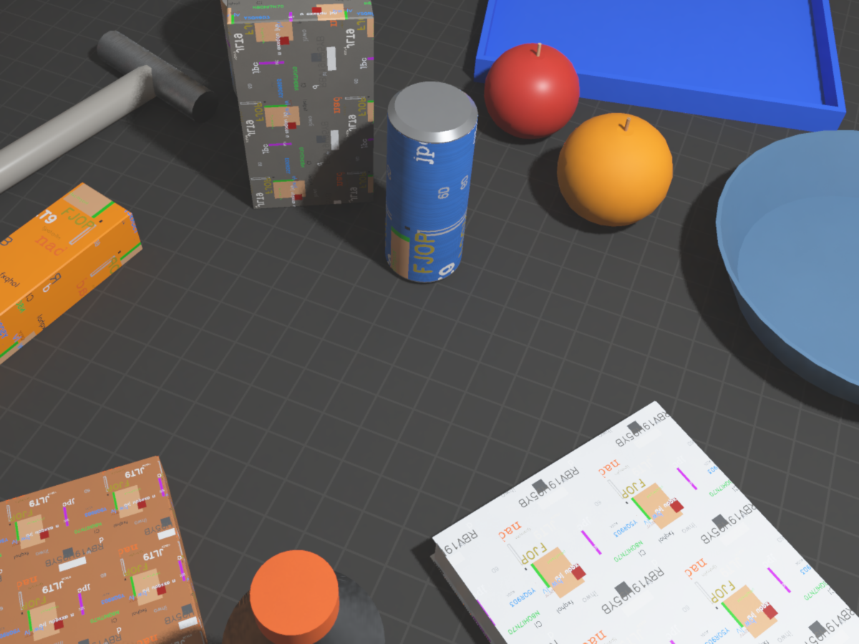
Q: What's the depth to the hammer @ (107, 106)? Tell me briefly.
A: Maybe 70.0 cm.
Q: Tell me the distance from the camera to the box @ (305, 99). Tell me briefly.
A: That's 60.0 cm.
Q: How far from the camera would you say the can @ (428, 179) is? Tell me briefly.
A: I'd say 55.8 cm.
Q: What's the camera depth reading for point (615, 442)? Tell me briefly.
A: Close to 54.2 cm.
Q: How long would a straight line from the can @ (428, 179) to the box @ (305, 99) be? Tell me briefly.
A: Best guess: 10.7 cm.
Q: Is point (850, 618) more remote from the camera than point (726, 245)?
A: No.
